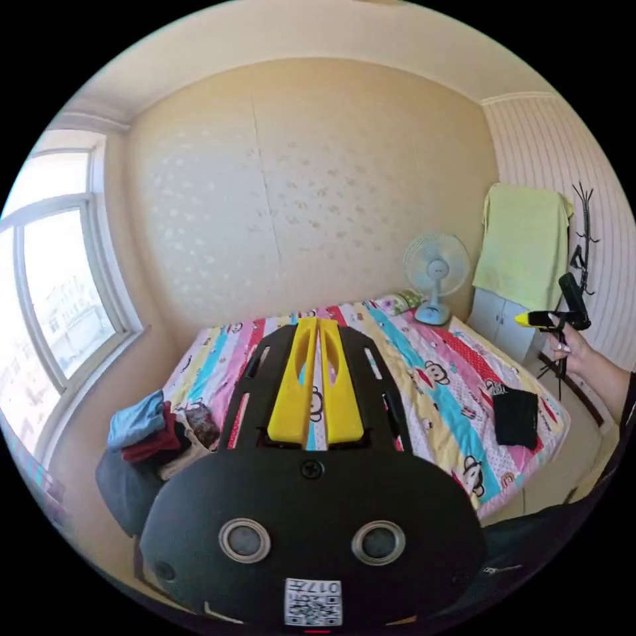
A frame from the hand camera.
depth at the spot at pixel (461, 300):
183.8 cm
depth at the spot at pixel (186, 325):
161.8 cm
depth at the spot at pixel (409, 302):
150.8 cm
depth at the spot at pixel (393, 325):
136.9 cm
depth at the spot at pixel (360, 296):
170.7 cm
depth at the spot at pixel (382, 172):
115.6 cm
